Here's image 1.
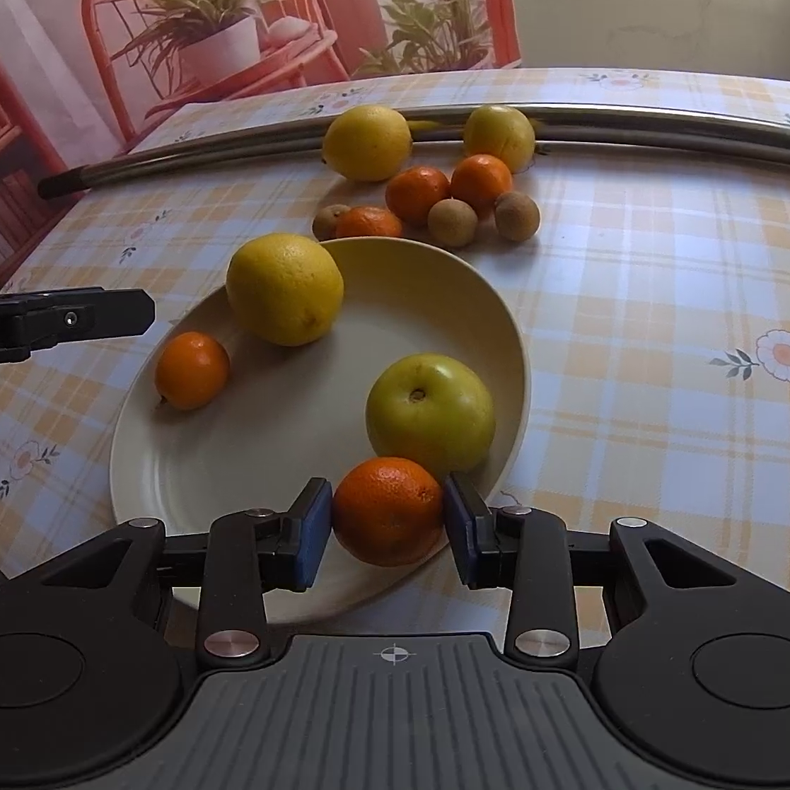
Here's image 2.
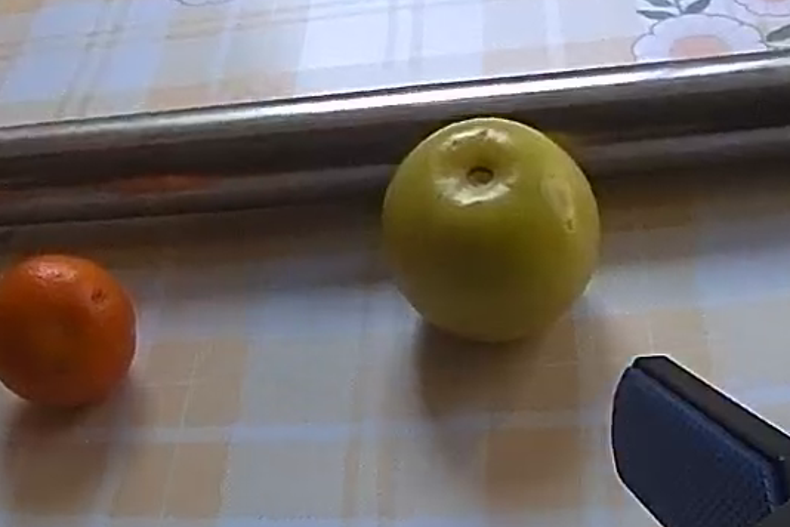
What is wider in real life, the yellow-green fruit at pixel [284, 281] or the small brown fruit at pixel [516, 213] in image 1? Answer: The yellow-green fruit.
